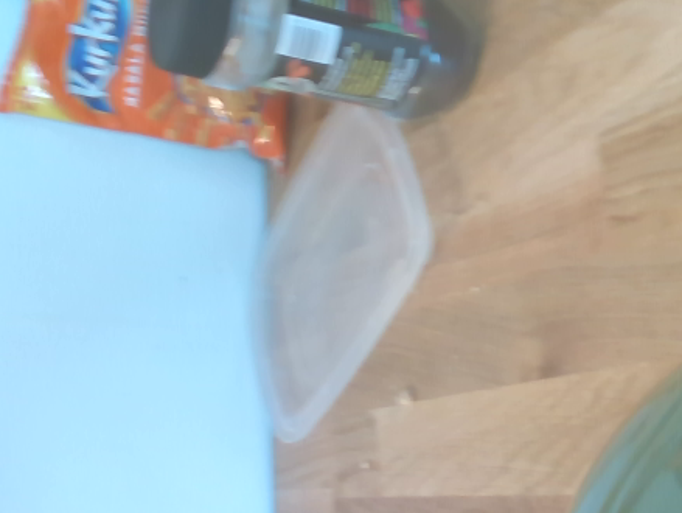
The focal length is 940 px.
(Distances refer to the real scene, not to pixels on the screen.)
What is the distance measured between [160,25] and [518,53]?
0.543 ft

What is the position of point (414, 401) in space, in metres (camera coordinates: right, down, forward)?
(0.038, 0.076, 0.497)

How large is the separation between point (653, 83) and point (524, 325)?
0.119m

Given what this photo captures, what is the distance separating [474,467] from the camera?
451 millimetres

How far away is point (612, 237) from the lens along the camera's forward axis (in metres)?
0.382

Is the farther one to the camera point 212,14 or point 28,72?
point 28,72

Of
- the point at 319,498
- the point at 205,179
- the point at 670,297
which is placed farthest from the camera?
the point at 205,179

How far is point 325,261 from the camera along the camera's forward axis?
585mm

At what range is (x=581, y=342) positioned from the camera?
0.394 metres

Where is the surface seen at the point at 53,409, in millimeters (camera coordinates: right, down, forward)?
(-179, 95, 584)

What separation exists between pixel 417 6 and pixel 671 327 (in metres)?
0.197

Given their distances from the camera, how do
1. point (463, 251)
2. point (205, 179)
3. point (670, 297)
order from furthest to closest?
1. point (205, 179)
2. point (463, 251)
3. point (670, 297)

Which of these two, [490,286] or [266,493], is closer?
[490,286]

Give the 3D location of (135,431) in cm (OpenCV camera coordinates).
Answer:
(-13.2, 11.3, 60.5)

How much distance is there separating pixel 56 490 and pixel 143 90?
0.258m

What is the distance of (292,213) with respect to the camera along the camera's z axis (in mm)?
630

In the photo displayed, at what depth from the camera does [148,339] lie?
626 mm

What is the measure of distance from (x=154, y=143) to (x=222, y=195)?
0.061 m

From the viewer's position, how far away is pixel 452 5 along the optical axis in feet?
1.586

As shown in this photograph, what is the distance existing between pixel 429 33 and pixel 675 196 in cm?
15.3

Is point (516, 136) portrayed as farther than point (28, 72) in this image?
No

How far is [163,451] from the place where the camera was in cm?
61.1

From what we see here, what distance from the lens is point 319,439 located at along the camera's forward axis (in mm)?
584
